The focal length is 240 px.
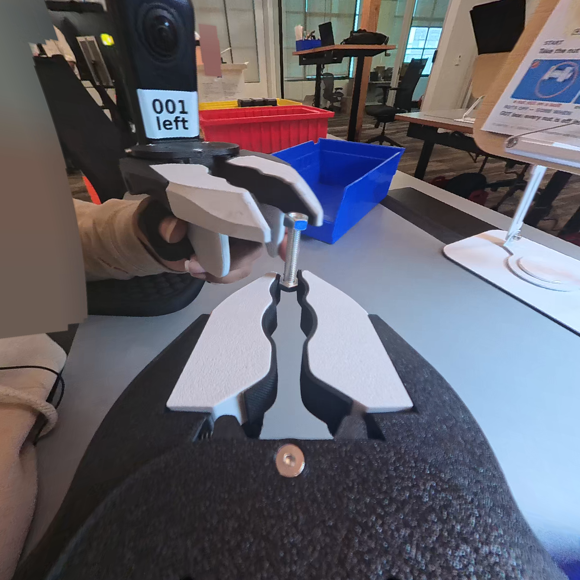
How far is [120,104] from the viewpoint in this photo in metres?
2.285

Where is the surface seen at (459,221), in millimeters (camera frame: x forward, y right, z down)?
(486, 338, -137)

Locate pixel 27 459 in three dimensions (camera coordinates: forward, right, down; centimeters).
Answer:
(18.5, -19.9, 12.9)

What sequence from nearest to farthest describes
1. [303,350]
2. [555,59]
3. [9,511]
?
[303,350]
[9,511]
[555,59]

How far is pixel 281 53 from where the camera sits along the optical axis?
407.8 cm

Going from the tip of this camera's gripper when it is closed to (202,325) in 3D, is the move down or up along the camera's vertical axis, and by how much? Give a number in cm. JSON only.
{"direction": "down", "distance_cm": 2.1}

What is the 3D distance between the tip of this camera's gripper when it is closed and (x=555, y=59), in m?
0.405

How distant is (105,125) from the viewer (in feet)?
3.490

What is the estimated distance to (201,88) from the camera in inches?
47.21

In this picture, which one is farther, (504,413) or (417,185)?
(417,185)

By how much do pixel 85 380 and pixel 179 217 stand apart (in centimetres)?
23.3

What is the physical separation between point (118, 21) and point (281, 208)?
13.5 cm

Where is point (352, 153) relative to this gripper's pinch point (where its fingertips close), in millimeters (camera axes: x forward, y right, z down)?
(436, 148, -318)

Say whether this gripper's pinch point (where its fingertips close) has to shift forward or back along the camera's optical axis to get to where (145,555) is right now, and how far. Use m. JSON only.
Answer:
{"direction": "back", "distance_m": 0.106}

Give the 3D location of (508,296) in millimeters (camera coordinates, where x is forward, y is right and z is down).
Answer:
(324, 290, 9)

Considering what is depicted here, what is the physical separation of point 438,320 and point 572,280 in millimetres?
215

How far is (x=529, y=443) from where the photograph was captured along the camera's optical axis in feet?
0.648

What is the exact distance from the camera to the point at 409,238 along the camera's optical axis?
43.8 centimetres

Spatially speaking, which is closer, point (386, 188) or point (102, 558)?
point (102, 558)

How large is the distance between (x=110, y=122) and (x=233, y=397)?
1533 millimetres

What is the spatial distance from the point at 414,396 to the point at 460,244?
1.455 feet

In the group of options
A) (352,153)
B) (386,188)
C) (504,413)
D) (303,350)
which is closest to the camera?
(303,350)

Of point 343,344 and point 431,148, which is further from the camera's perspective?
point 431,148

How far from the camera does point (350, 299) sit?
4.07 inches

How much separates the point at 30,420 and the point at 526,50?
62.4 cm

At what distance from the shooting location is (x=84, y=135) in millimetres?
906

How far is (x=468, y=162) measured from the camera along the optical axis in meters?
3.383
